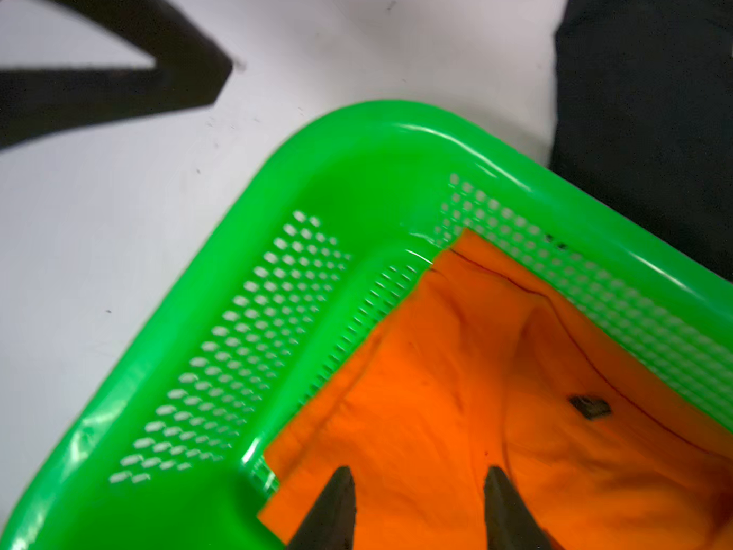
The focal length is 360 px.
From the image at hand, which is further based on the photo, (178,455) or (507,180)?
(178,455)

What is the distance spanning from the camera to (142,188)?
0.870 feet

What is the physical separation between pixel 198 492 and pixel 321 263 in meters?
0.135

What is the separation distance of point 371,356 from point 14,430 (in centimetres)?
22.1

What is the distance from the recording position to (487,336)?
19.0cm

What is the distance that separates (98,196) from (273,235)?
17.5cm

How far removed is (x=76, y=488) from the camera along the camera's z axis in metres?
0.151

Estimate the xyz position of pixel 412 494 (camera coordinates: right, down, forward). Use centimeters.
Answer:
(2.5, 10.7, 18.2)

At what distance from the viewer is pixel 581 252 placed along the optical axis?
0.507ft

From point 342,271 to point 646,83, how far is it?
0.820ft

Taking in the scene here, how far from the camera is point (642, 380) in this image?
0.182 metres

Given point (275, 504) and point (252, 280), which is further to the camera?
point (275, 504)

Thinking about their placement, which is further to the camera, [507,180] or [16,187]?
[16,187]

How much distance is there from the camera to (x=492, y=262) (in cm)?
19.6

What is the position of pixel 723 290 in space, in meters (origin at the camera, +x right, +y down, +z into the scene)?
(0.147, 0.006, 0.127)

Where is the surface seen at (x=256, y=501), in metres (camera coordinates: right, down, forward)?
(-0.062, 0.124, 0.218)

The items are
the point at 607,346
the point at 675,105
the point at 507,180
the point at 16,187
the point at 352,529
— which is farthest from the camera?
the point at 16,187

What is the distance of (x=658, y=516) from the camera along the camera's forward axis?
166 mm

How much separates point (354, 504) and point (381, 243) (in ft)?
0.510

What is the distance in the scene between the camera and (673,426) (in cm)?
17.8

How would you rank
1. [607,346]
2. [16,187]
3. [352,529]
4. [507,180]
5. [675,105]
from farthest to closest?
1. [16,187]
2. [675,105]
3. [607,346]
4. [507,180]
5. [352,529]

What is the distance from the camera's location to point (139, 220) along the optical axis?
262 mm

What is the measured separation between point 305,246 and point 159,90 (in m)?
0.112
